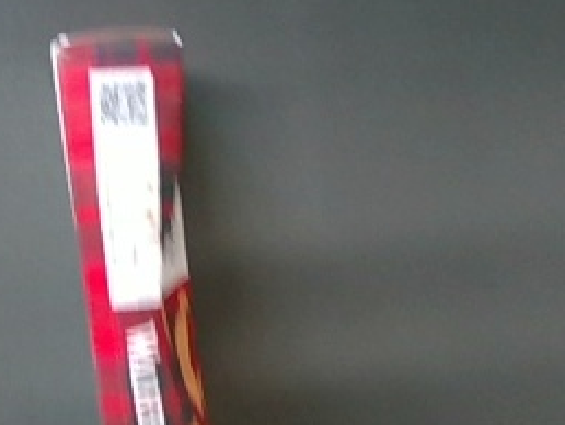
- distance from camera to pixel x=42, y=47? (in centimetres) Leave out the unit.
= 35.8
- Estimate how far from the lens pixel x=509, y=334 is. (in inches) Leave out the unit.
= 15.7
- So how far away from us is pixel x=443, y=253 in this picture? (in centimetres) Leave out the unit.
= 39.3
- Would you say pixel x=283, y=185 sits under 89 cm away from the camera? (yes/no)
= Yes
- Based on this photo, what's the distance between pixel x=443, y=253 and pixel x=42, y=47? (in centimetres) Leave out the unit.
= 19.8
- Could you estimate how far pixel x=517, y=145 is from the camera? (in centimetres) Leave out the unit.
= 39.6
